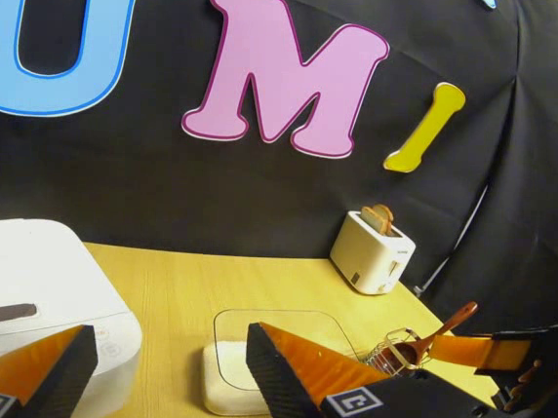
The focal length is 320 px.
* **estimated depth of point (19, 24) (centimetres):** 25.9
* **estimated depth of point (383, 270) (centimetres):** 74.4
* **depth of point (379, 157) (centimetres):** 69.2
* **sensor-to-point (378, 174) distance (centimetres):** 73.1
* **viewer distance to point (125, 151) (centimetres):** 47.7
